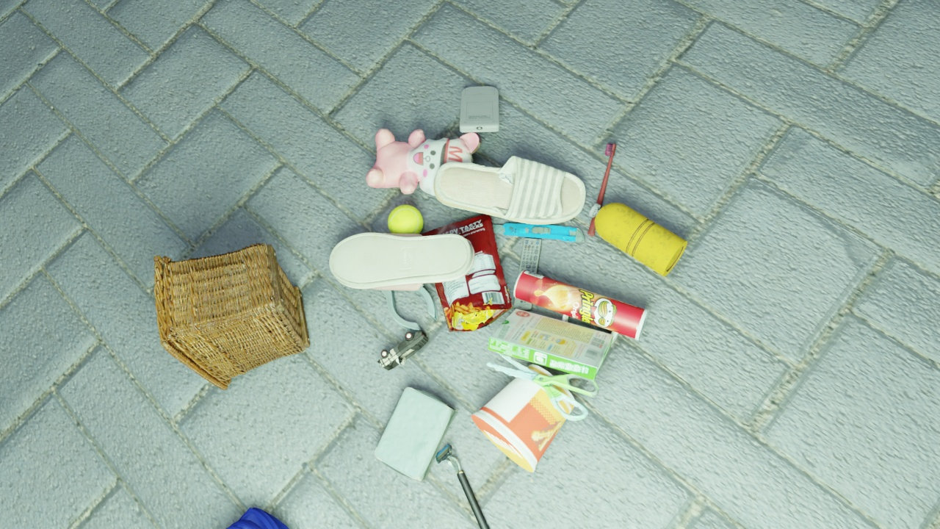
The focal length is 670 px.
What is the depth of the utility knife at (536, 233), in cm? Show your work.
Edges: (499, 227), (583, 235)
Actual size parallel to the image plane ≈ 15.2 cm
Apparent size = √((583 - 499)² + (235 - 227)²) = 84 px
Depth = focal length × actual size / apparent size = 670 × 15.2 / 84 = 121.2 cm
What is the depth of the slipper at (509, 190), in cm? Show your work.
Edges: (436, 171), (584, 205)
Actual size parallel to the image plane ≈ 26.8 cm
Apparent size = √((584 - 436)² + (205 - 171)²) = 152 px
Depth = focal length × actual size / apparent size = 670 × 26.8 / 152 = 118.1 cm
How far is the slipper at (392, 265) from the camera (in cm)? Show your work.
Edges: (328, 259), (472, 263)
Actual size parallel to the image plane ≈ 25.3 cm
Apparent size = √((472 - 328)² + (263 - 259)²) = 144 px
Depth = focal length × actual size / apparent size = 670 × 25.3 / 144 = 117.7 cm
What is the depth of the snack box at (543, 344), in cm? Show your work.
Edges: (497, 328), (605, 357)
Actual size parallel to the image plane ≈ 17.5 cm
Apparent size = √((605 - 497)² + (357 - 328)²) = 112 px
Depth = focal length × actual size / apparent size = 670 × 17.5 / 112 = 104.7 cm
